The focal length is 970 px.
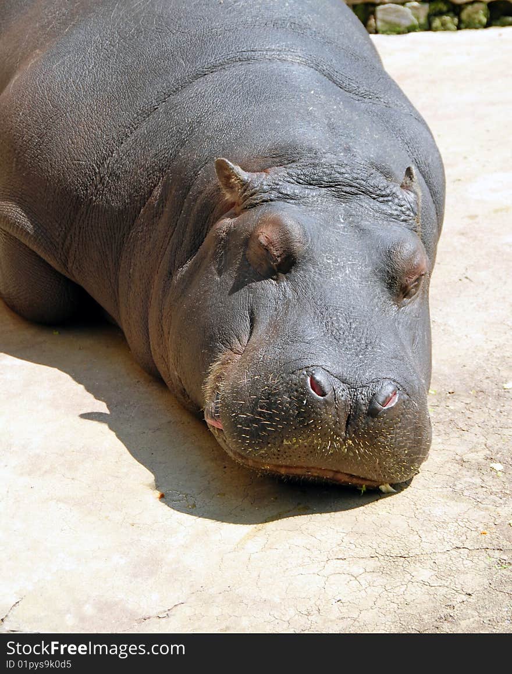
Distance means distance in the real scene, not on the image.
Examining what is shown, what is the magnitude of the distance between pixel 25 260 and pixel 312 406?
9.06 feet

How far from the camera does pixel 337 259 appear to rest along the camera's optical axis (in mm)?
3941

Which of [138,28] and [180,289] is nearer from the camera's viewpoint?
[180,289]

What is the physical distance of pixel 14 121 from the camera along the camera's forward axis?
551 centimetres

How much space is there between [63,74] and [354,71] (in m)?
1.62

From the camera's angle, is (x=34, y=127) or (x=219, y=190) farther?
(x=34, y=127)

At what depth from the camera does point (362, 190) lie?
4.21 metres

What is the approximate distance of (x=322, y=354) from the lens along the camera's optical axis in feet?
12.1

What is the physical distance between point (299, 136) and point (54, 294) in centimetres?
209

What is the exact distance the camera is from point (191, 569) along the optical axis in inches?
143

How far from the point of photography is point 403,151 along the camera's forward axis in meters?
4.82

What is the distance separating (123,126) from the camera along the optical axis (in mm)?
5125

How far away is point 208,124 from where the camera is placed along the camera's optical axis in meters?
4.78

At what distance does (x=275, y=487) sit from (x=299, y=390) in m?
0.69

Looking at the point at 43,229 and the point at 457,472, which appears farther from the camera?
the point at 43,229

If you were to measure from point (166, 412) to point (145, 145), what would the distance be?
4.51 feet

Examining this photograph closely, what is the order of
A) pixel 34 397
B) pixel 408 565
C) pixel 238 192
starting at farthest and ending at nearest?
pixel 34 397
pixel 238 192
pixel 408 565

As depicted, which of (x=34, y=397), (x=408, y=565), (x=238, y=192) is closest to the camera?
(x=408, y=565)

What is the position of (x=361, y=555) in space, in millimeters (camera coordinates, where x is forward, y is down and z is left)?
(3674, 827, -396)

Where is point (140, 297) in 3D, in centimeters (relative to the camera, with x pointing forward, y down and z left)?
(500, -20, 59)

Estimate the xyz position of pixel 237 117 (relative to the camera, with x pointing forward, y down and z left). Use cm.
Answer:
(471, -107, 9)

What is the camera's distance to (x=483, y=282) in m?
6.24

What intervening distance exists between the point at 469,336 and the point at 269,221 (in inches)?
78.6
